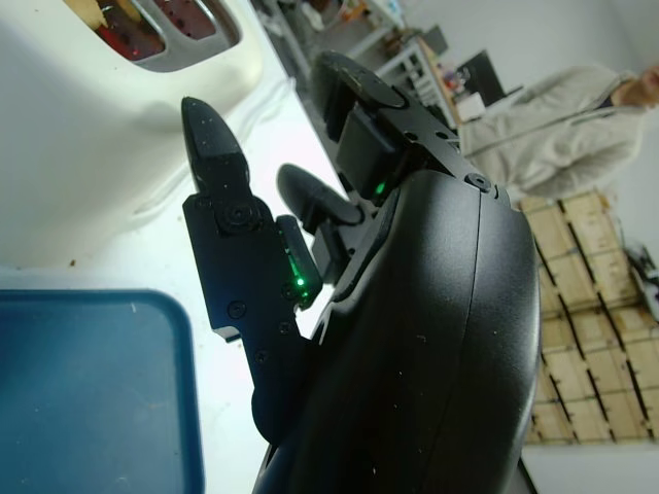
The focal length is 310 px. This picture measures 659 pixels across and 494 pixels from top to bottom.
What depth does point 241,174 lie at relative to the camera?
8.6cm

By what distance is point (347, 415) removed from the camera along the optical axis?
2.23 inches

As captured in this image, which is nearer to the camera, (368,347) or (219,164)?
(368,347)

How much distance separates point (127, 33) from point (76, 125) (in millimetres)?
57

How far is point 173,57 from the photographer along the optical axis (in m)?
0.117

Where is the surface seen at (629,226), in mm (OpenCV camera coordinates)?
(2907, -155, 2863)

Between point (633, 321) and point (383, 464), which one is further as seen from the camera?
point (633, 321)

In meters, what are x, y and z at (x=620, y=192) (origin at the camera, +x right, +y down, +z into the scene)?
(2.872, -0.484, 2.921)

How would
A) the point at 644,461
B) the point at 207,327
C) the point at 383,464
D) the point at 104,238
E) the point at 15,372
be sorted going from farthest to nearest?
the point at 644,461 → the point at 207,327 → the point at 104,238 → the point at 15,372 → the point at 383,464

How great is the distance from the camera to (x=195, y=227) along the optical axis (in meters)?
0.078

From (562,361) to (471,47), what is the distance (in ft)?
11.871

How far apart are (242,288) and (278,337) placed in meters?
0.014

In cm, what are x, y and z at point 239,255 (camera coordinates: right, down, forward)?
(-2.0, 0.3, 7.7)

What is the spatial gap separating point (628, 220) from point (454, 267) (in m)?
4.014

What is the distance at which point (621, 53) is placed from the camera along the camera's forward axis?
2.890 m

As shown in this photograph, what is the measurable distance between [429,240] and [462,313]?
0.017 m

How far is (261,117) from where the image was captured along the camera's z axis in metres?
0.436

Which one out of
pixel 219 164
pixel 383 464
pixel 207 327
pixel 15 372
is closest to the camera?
pixel 383 464

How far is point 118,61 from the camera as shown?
0.302 feet

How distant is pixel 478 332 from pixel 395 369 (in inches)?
0.78

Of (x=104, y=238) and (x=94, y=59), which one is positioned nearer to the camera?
(x=94, y=59)

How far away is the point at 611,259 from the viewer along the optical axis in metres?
2.935

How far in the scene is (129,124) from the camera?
98mm
